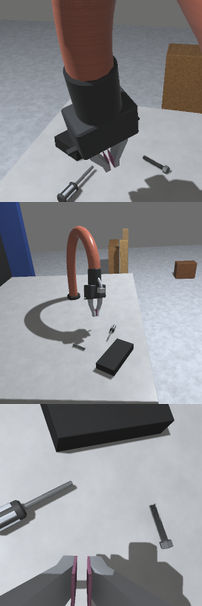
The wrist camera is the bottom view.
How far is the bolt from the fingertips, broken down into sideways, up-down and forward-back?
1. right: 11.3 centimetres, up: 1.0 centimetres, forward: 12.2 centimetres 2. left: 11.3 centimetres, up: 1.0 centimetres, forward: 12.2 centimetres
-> 1. right: 11.3 centimetres, up: 1.0 centimetres, forward: 12.2 centimetres
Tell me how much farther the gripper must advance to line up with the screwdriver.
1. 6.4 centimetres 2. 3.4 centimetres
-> 1. 6.4 centimetres
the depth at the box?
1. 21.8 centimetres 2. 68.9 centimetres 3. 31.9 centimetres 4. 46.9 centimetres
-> 1. 21.8 centimetres
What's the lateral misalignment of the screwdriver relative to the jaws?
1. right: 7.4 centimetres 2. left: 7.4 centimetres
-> 2. left: 7.4 centimetres
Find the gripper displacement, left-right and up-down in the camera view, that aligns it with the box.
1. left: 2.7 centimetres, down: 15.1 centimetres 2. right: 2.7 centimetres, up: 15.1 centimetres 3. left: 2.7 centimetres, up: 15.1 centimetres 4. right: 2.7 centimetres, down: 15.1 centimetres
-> 2. right: 2.7 centimetres, up: 15.1 centimetres
